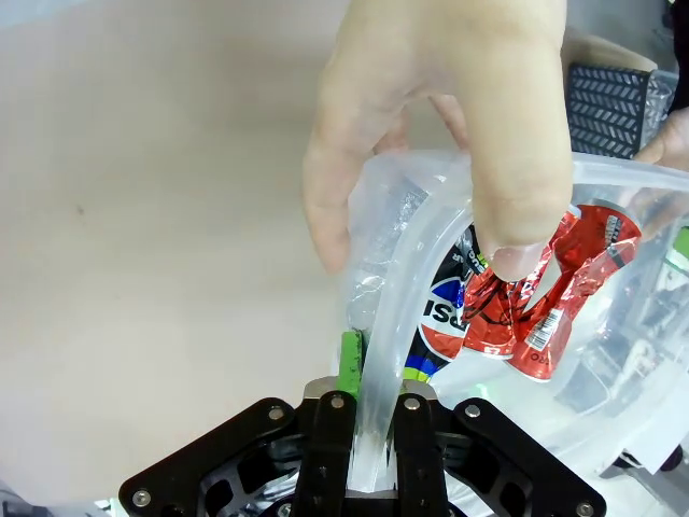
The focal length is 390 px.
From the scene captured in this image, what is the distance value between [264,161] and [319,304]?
0.556 feet

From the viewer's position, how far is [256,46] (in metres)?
0.275

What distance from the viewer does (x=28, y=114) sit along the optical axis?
219 mm

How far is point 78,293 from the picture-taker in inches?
11.97

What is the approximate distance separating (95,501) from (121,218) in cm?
46.9

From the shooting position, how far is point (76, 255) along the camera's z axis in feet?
0.949

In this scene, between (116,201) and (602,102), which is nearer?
(116,201)

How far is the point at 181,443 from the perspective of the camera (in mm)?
438

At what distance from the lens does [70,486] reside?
39.9 centimetres

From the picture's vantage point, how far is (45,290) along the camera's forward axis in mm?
287

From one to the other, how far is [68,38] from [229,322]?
0.308 meters

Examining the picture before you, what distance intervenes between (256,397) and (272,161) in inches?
11.22

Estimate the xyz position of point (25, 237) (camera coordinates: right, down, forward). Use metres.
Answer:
(-0.279, -0.023, 0.259)

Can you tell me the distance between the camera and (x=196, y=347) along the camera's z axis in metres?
0.383

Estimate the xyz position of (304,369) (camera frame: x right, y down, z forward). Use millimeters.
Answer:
(-49, 128, 459)

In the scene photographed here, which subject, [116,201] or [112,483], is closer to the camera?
[116,201]

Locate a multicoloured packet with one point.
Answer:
[441,312]

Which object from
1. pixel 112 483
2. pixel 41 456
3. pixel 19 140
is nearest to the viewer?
pixel 19 140
